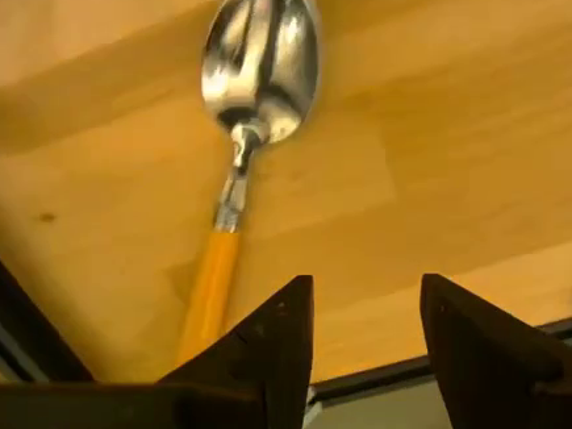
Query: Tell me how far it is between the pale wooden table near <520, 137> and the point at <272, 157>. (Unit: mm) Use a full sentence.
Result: The real-world distance between the pale wooden table near <520, 137> and the point at <272, 157> is approximately 103 mm.
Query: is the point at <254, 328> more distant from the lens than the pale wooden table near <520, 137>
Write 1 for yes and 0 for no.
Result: 0
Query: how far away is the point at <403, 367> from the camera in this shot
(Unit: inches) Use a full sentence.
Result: The z-distance from the camera to the point at <403, 367> is 9 in.
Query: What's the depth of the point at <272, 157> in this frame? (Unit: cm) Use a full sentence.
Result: Seen from the camera, the point at <272, 157> lies at a depth of 18 cm.
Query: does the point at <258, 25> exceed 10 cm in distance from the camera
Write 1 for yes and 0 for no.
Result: 1
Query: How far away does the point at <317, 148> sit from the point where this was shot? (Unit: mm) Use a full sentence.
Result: From the viewpoint of this photo, the point at <317, 148> is 178 mm away.
